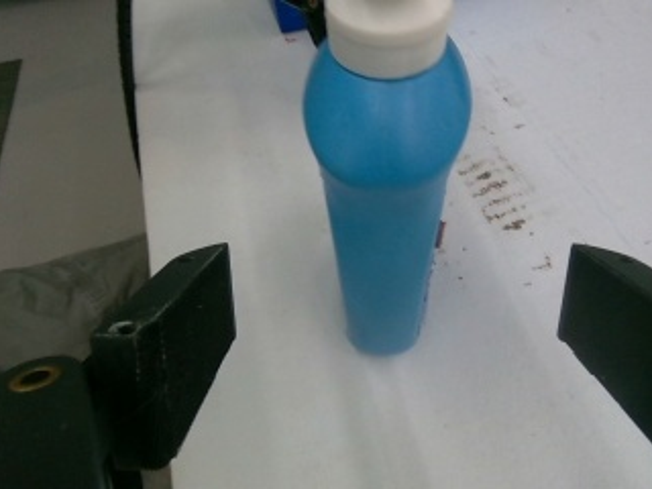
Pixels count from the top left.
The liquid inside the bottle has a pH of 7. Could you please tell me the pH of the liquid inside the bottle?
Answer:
A pH of 7.
Point (355, 382) — depth? Round it.
Answer:
~25 cm.
If I'm looking through this camera, how far away is the bottle at (388, 192)? Round it.
Answer:
~13 cm.
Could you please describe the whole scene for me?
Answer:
A blue bottle with a white cap stands upright on a white surface marked with some brown smudges. Two black gripper jaws reach in from the left and right edges, on either side of the bottle. Part of a blue object shows at the top, and some greyish fabric is visible at the lower left.
From the camera's point of view, is point (561, 418) or point (589, 345) farther away?
Answer:
Point (561, 418).
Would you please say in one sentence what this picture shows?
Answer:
The picture shows a blue bottle with a white cap standing on a white surface between two black gripper jaws.
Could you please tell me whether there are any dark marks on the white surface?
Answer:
Yes, there are brown marks on the white surface.
